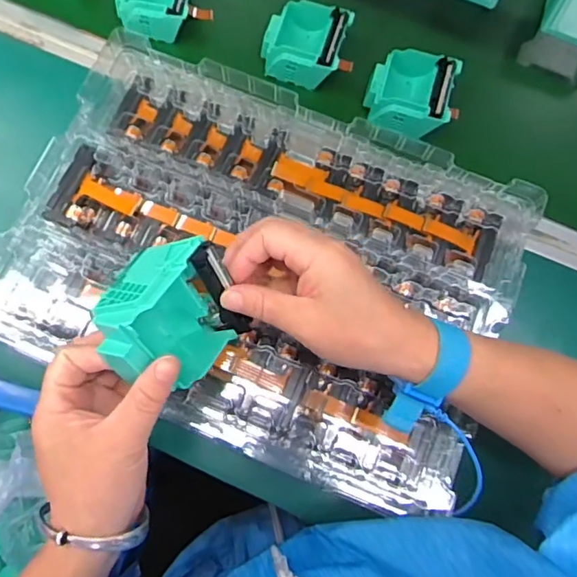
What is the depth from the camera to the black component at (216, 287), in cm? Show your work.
Edges: (197, 248), (241, 334)
Physical size parallel to the image plane ≈ 5.9 cm
Size in the image = sqrt((241 - 197)^2 + (334 - 248)^2) = 97 px
Focal length ≈ 520 px
Depth = focal length * physical size / size in the image = 520 * 5.9 / 97 = 31.6 cm
